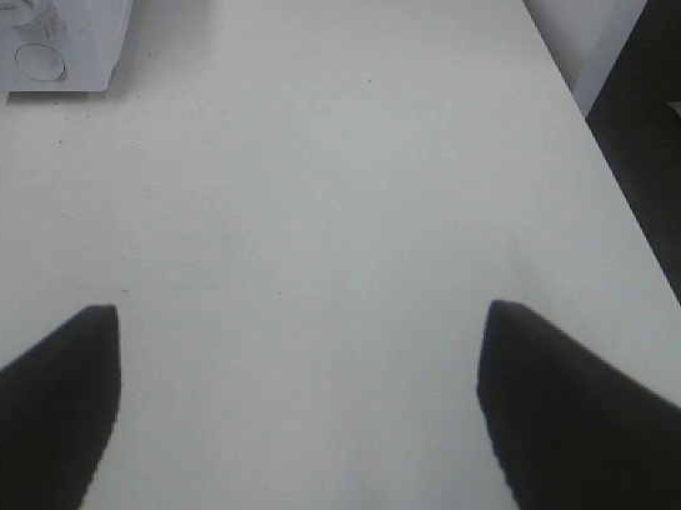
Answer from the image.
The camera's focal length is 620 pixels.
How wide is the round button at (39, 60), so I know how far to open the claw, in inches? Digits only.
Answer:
1.4
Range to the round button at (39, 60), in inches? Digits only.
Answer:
19.1
